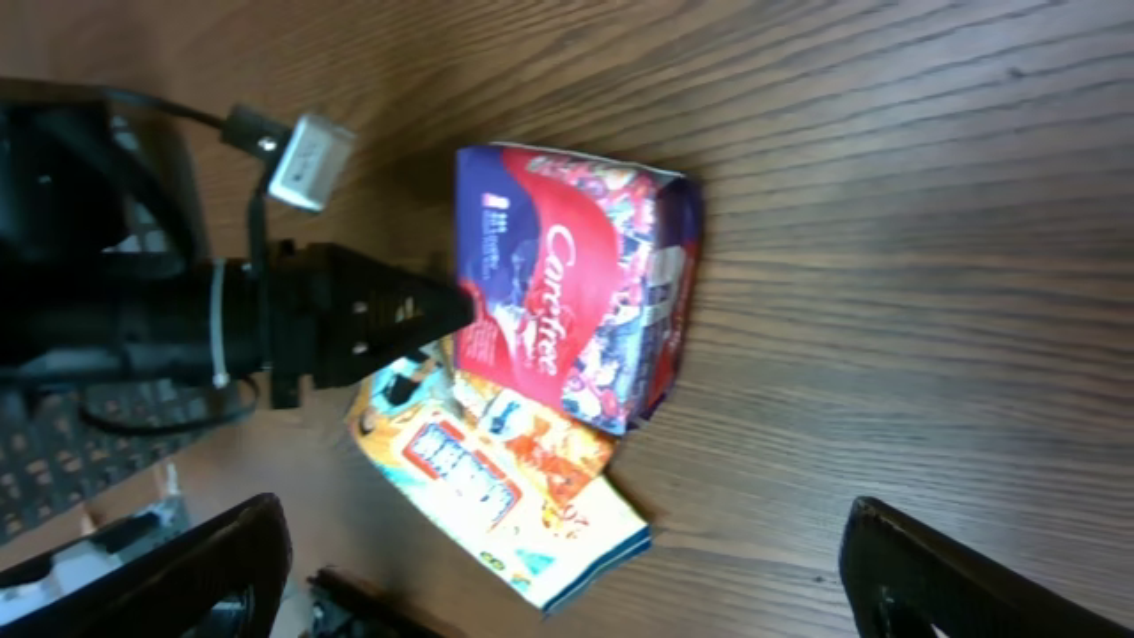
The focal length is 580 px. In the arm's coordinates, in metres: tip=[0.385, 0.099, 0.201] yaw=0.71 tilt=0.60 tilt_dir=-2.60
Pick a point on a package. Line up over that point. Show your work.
Package: pixel (580, 224)
Spot straight below the gripper: (823, 270)
Offset right in the picture ≈ -0.093 m
Offset up in the picture ≈ 0.021 m
Picture right, in the arm's axes = (cos(yaw), sin(yaw)) = (cos(0.71), sin(0.71)) = (0.758, 0.652)
Picture up, in the arm's axes = (-sin(yaw), cos(yaw)) = (-0.652, 0.758)
Move = offset right * picture right + offset up * picture up = -0.093 * (0.758, 0.652) + 0.021 * (-0.652, 0.758) = (-0.084, -0.045) m
Goal = tip + move = (0.385, 0.099) + (-0.084, -0.045) = (0.301, 0.054) m
Length of the move = sqrt((-0.084)^2 + (-0.045)^2) = 0.095 m
Lined up before the move (within 0.02 m)? 0.095 >= 0.02, so no
